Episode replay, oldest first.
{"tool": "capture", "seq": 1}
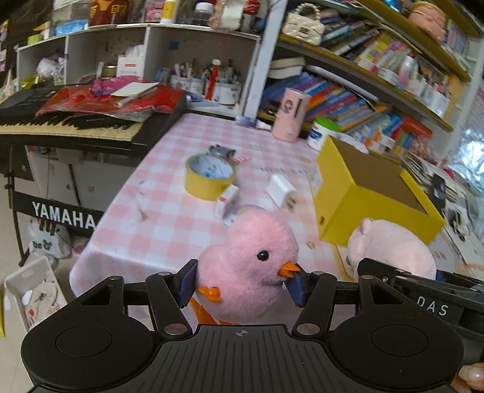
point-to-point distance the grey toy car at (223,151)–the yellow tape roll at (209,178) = 0.09 meters
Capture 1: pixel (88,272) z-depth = 0.26 meters
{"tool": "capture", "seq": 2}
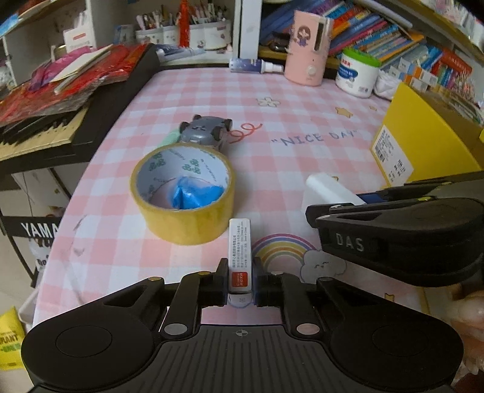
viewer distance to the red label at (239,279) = 0.12 meters
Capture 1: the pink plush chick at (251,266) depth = 0.11 meters
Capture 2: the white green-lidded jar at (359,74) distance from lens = 0.37 meters
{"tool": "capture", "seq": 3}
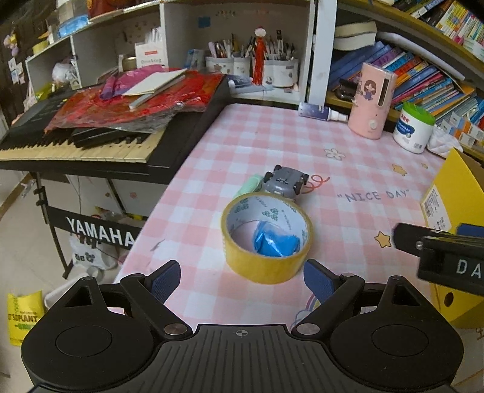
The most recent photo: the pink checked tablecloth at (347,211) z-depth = 0.28 meters
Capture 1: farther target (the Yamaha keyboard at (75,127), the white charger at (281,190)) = the Yamaha keyboard
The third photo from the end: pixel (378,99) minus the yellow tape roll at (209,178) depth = 0.36 meters
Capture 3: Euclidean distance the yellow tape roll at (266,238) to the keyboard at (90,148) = 0.39 meters
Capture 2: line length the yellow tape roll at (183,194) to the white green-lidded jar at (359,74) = 0.44 meters
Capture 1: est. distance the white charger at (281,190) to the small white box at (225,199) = 0.11 meters
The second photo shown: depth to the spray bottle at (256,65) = 0.41 meters
